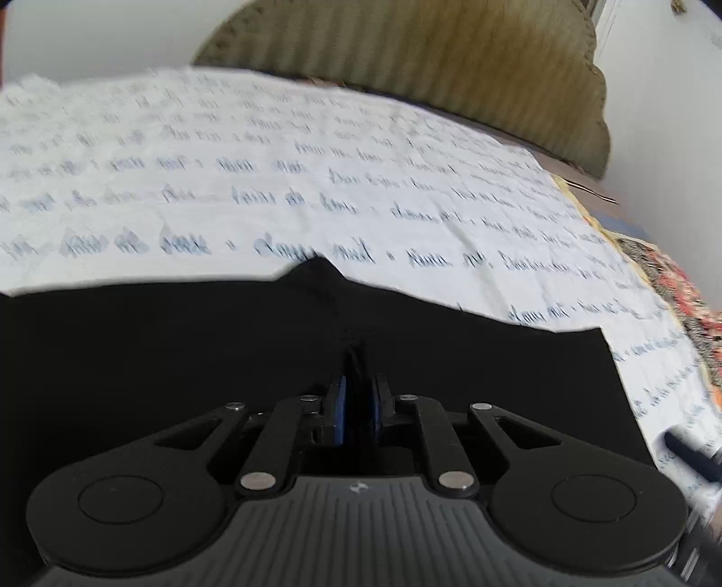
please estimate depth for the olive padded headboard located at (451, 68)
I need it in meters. 0.926 meters
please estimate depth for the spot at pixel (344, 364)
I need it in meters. 0.173 meters
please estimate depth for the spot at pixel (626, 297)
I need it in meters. 0.429 meters
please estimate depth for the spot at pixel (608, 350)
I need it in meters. 0.258 meters
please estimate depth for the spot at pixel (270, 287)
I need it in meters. 0.192 meters
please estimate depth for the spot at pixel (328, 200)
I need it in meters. 0.299 meters
